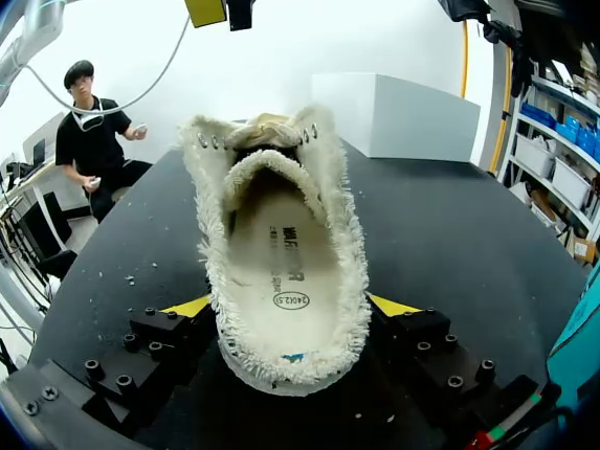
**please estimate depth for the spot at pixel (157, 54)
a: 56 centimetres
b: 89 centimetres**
b

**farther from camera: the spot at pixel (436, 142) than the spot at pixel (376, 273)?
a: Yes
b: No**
a

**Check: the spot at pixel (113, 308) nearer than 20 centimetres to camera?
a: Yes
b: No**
a

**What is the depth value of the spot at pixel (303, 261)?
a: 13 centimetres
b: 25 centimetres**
a

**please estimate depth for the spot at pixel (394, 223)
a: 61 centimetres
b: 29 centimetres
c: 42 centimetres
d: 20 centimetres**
d

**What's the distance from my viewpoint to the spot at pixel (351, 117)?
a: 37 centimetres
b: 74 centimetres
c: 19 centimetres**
a

